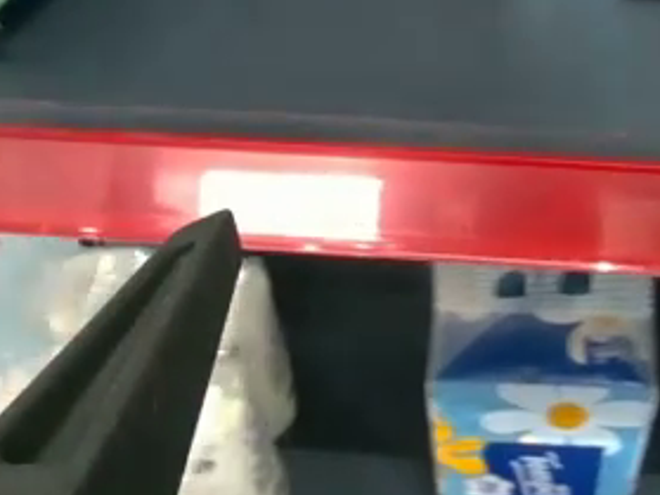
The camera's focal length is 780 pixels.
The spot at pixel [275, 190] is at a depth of 25.9 centimetres.
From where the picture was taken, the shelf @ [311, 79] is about 26.9 centimetres away.
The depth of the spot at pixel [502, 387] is 41.2 centimetres.
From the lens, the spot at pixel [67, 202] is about 27.8 centimetres away.
